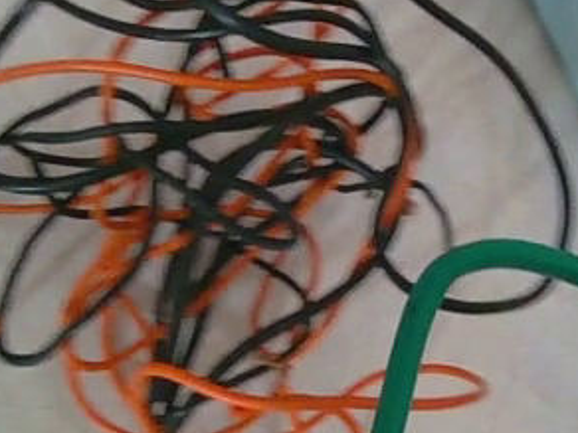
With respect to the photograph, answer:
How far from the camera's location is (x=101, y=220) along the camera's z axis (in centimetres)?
15.9

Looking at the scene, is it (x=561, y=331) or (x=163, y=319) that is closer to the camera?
(x=163, y=319)

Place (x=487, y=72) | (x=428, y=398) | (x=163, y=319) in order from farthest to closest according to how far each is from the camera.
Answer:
(x=487, y=72) → (x=428, y=398) → (x=163, y=319)

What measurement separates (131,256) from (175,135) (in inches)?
1.04

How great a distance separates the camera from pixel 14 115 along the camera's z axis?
16.5cm

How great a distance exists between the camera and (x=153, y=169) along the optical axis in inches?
5.84

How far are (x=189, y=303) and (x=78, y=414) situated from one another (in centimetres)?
3.0

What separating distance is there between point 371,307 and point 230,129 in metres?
0.056

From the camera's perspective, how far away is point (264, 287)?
0.171 meters

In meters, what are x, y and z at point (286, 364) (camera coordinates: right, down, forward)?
(0.000, 0.031, 0.164)

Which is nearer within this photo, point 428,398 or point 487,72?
point 428,398

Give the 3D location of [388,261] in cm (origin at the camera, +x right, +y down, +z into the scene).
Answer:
(2.3, 1.1, 17.9)

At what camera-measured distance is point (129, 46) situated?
0.177 metres

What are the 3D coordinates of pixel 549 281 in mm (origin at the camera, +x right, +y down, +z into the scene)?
(66, 17, 193)

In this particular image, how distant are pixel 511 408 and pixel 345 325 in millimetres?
47

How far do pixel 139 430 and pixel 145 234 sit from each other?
39 mm

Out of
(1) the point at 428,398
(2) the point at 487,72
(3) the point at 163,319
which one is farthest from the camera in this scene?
(2) the point at 487,72

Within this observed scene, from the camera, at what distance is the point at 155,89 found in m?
0.176

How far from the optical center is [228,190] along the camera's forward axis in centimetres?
15.1

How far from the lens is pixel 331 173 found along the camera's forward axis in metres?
0.170

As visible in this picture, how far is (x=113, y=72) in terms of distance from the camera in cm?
15.1
